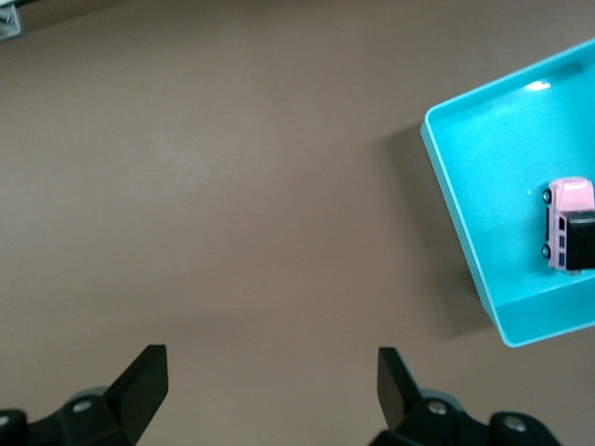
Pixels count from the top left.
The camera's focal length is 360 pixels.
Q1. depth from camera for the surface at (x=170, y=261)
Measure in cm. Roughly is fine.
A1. Approximately 62 centimetres.

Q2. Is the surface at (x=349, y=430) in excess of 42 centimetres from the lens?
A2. yes

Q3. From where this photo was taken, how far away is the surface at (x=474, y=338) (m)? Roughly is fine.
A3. Around 0.56 metres.

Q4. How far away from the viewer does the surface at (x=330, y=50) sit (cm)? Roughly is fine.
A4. About 53 centimetres from the camera.

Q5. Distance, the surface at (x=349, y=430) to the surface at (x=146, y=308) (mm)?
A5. 414 millimetres

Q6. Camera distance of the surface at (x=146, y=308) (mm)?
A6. The surface at (x=146, y=308) sits about 640 millimetres away.

